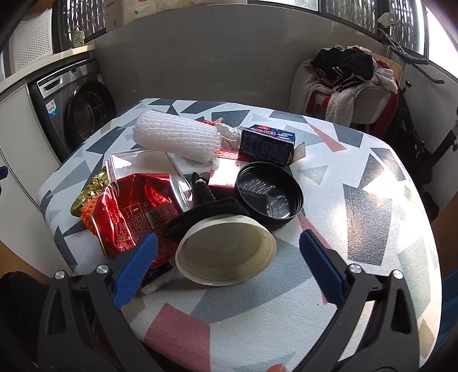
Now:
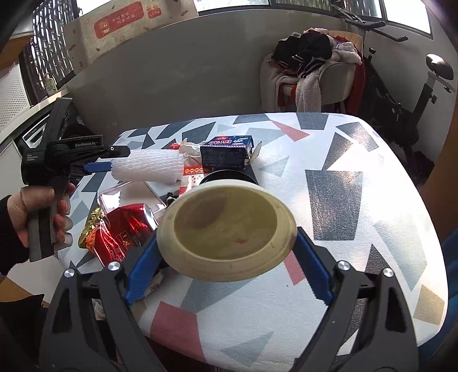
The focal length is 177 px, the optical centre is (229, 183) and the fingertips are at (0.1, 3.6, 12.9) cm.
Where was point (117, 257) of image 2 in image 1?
[120, 234]
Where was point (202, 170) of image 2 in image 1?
[238, 156]
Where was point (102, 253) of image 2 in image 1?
[101, 225]
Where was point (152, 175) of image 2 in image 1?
[182, 147]
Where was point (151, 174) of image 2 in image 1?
[182, 146]
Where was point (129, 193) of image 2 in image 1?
[146, 162]
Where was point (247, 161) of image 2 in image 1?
[289, 159]
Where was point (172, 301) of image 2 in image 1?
[181, 305]
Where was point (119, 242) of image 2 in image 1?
[126, 216]
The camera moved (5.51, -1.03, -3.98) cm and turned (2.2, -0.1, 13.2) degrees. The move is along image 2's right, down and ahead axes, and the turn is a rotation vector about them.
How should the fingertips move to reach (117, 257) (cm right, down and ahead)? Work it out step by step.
Match in image 1: (120, 234)
Lens distortion: too large to triangulate
Depth ~ 16.8 cm
Right of the camera ~ -13.5 cm
Down from the camera ~ 8.9 cm
From the fingertips = (right, down, depth) - fingertips = (-13.5, 8.9, 16.8) - (0.1, 3.6, 12.9) = (-13.6, 5.3, 3.9) cm
Would closing now pinch that exact spot? no
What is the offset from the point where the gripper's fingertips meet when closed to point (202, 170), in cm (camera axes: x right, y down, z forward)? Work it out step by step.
Match in image 1: (238, 156)
Lens distortion: small
Corrected for the turn = (238, 156) rotated by (-2.2, 0.1, -13.2) degrees = (233, 161)
Parallax in x = 233 - 202 = 31 px
Pixels from centre = 233 - 229 = 4 px
Depth = (focal length * move right - pixels from centre * move ahead) / parallax = (177 * 5.51 - 4 * (-3.98)) / 31 = (975.27 - (-15.92)) / 31 = 991.19 / 31 = 32.0 cm
Right of the camera = (x - centre x) * depth / focal length = (202 - 229) * 32.0 / 177 = -4.9 cm
Down from the camera = (y - centre y) * depth / focal length = (170 - 183) * 32.0 / 177 = -2.4 cm
From the fingertips = (right, down, depth) - fingertips = (-4.9, -2.4, 32.0) - (0.1, 3.6, 12.9) = (-5.0, -6.0, 19.1) cm
Would closing now pinch that exact spot? no
